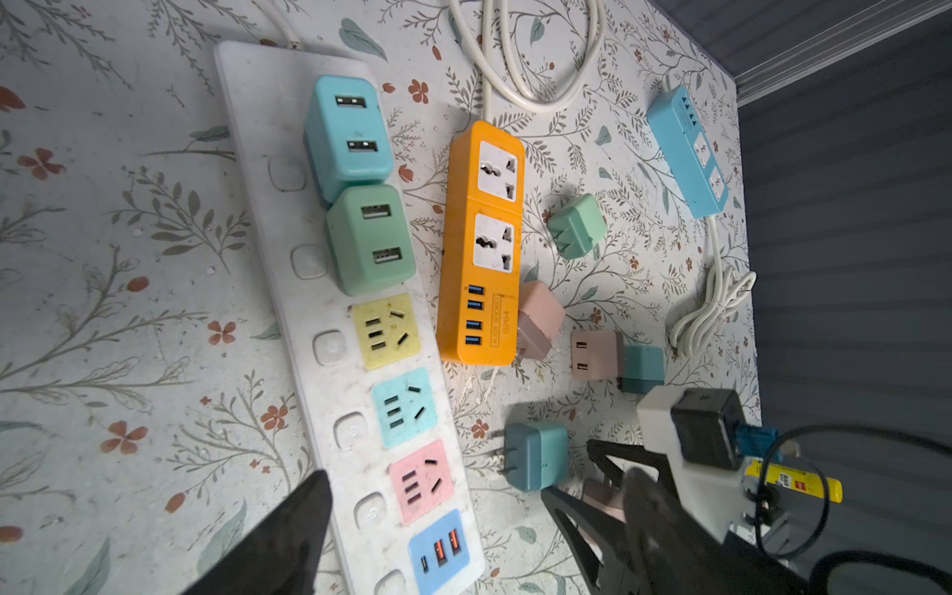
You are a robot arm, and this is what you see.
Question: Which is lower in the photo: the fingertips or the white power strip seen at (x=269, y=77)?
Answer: the fingertips

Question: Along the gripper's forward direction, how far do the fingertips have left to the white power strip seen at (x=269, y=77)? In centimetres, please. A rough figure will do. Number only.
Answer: 13

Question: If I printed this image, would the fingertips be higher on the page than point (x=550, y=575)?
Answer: yes

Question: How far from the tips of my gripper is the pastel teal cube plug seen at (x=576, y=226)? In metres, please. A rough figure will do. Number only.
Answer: 0.24

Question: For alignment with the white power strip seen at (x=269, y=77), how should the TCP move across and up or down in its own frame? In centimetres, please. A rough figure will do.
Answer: 10 left; 10 up

